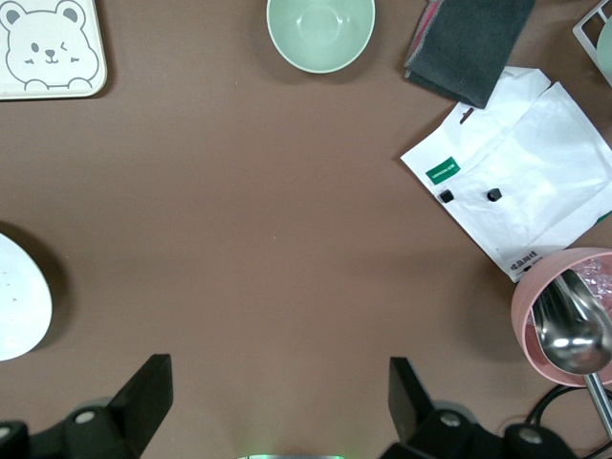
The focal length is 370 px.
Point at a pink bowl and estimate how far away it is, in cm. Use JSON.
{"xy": [523, 310], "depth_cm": 48.2}
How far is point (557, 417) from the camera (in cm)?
63.3
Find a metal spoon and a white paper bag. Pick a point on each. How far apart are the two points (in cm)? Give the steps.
Metal spoon: at (574, 335), depth ≈ 49.8 cm
White paper bag: at (516, 172), depth ≈ 50.1 cm
Offset in the image plane ≈ 23.5 cm
Depth offset = 50.1 - 49.8 = 0.3 cm
Straight-line distance = sqrt(offset in the image plane^2 + depth offset^2) = sqrt(23.5^2 + 0.3^2) = 23.5 cm
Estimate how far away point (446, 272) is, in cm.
55.3
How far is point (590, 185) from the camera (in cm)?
50.7
